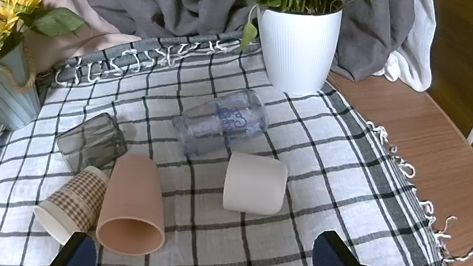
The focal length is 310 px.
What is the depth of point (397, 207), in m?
0.326
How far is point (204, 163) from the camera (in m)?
0.424
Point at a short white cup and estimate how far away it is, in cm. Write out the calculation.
Pixel: (255, 183)
Endpoints: (224, 179), (285, 190)
Apparent size = √((285 - 224)² + (190 - 179)²) = 62 px
Actual size ≈ 6.7 cm
Distance = focal length × actual size / apparent size = 310 × 6.7 / 62 = 33.5 cm
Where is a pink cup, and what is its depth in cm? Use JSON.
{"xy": [132, 205], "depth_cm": 30.6}
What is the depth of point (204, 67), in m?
0.602
